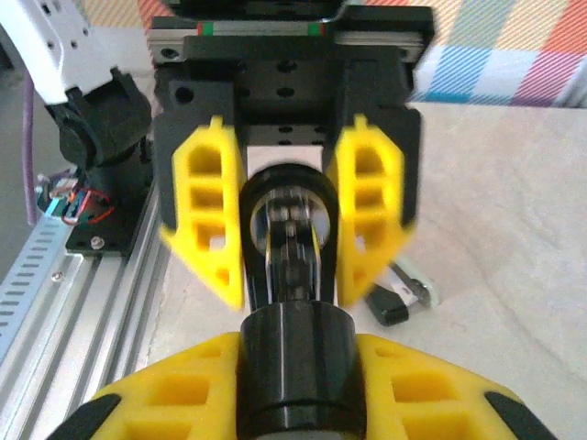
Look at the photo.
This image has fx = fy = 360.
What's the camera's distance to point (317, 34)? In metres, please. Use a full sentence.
The camera sees point (317, 34) at a depth of 0.117 m.
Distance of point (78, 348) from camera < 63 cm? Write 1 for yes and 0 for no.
1
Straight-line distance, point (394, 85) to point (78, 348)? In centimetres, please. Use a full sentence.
The real-world distance between point (394, 85) and point (78, 348) is approximately 34.8 cm.
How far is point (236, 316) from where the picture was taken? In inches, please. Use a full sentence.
Relative to the camera, point (236, 316) sits at a depth of 14.0 in.
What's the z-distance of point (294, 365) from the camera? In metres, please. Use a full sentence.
From the lens, point (294, 365) is about 0.066 m away.
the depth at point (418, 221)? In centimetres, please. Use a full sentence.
From the viewpoint of this photo, point (418, 221) is 45.3 cm away.
